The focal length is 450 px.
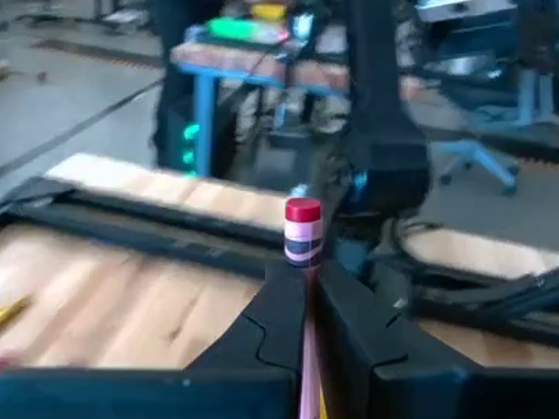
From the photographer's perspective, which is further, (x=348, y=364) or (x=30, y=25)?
(x=30, y=25)

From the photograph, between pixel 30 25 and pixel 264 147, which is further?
pixel 30 25

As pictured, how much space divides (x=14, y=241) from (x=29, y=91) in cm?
351.4

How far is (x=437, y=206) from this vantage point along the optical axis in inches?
101.89

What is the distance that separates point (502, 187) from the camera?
2.936 meters

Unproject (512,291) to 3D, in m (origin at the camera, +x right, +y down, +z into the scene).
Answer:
(0.215, 0.076, 0.413)

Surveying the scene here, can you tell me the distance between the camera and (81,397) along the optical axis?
3.3 cm

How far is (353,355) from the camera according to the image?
0.221 feet

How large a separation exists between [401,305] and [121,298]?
25.8cm

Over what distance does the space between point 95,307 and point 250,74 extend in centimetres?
113.0

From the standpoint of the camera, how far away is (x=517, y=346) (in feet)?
1.376

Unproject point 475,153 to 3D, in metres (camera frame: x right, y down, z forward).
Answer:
(1.340, -0.385, 3.055)

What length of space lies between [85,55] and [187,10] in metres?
3.339

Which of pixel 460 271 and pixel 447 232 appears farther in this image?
pixel 447 232

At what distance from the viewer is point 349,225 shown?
410 mm

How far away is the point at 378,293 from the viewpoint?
1.380ft

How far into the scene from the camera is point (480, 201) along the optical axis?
2719 mm

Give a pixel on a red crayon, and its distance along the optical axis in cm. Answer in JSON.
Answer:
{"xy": [304, 230], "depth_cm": 10.0}
